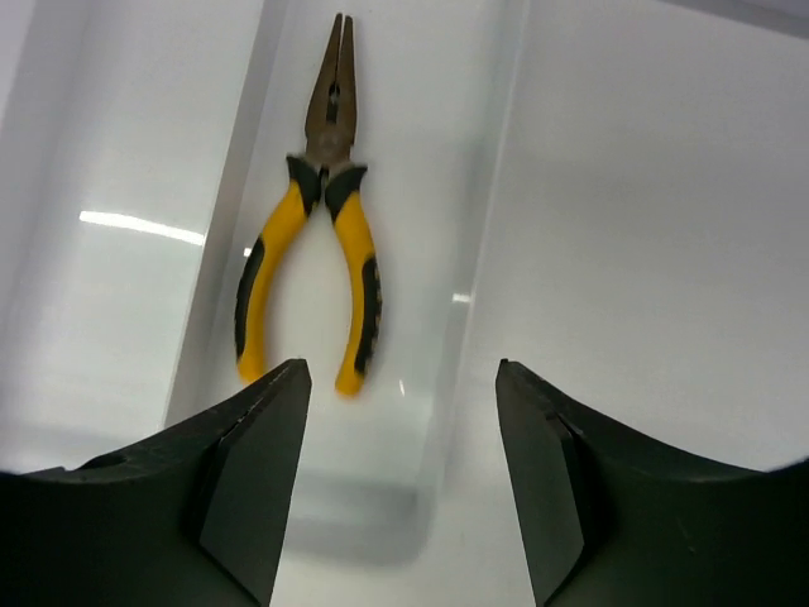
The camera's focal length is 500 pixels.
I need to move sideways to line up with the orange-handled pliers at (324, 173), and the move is 0.034 m to the left.
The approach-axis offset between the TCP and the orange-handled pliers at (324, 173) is 0.100 m.
